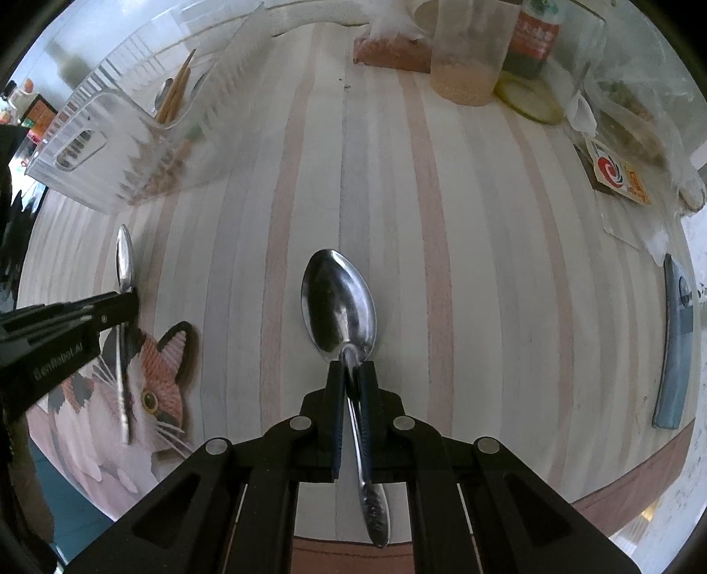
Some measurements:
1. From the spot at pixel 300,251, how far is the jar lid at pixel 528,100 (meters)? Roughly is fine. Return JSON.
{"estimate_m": 0.24}
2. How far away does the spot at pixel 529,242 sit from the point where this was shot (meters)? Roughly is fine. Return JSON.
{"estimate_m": 0.14}
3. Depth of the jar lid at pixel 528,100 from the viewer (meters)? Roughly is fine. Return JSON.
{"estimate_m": 0.15}
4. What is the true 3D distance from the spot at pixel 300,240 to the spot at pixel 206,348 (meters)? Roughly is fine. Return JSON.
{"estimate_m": 0.09}
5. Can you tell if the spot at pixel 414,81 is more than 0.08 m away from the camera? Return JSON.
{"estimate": true}
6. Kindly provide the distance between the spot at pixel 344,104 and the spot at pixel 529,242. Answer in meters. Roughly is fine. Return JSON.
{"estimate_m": 0.17}
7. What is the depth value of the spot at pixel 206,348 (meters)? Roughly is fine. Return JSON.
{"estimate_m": 0.15}
